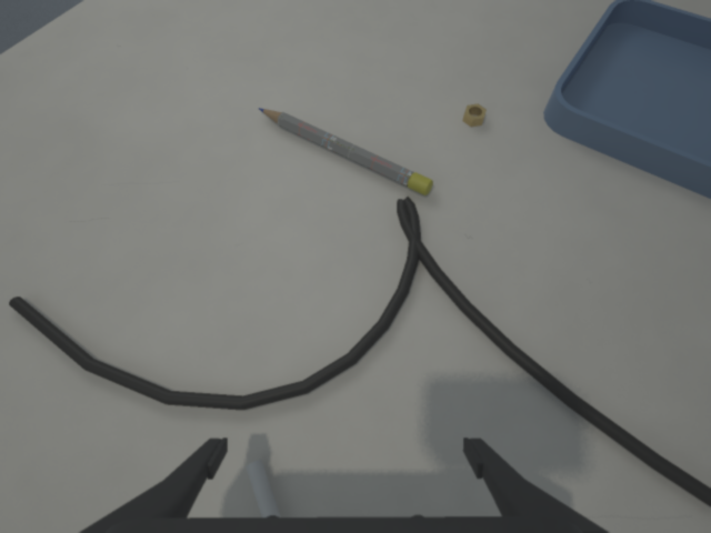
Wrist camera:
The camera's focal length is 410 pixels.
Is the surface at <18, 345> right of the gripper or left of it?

Left.

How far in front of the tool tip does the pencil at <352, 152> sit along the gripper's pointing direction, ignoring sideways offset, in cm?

10.9 cm.

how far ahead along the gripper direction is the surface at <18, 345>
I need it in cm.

6.5 cm.

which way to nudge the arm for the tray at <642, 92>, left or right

Right.

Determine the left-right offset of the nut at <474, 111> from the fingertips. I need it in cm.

8.4 cm to the right.

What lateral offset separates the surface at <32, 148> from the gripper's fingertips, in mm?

211 mm to the left.

